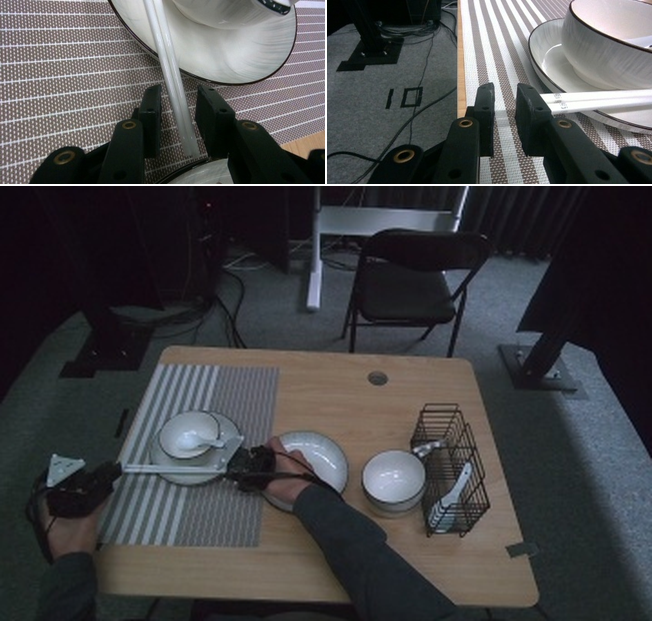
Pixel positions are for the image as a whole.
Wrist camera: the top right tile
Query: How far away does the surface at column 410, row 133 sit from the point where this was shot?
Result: 80.6 cm
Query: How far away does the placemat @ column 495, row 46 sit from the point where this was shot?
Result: 23.1 cm
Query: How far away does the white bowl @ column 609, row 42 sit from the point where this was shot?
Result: 12.1 cm
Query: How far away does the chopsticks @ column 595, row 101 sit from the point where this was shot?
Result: 13.7 cm
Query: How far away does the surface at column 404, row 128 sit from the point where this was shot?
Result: 82.1 cm
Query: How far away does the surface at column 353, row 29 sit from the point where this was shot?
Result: 134.7 cm
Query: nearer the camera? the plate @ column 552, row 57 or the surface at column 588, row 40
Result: the surface at column 588, row 40
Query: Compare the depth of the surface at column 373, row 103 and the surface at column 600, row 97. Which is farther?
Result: the surface at column 373, row 103
